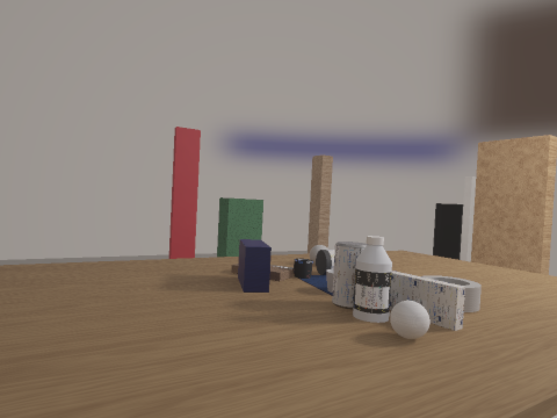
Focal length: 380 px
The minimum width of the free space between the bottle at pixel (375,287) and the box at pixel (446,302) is 0.039 m.
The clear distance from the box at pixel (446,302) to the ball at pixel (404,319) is 0.074 m.
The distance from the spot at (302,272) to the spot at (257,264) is 0.204 m.
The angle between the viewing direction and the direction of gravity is 89 degrees.
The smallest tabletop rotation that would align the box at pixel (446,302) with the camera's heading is 36 degrees.
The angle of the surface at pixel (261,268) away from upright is 0 degrees.
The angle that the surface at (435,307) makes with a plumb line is 0 degrees.
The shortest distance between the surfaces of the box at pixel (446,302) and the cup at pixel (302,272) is 0.267 m.
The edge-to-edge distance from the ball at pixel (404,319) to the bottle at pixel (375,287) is 0.045 m.
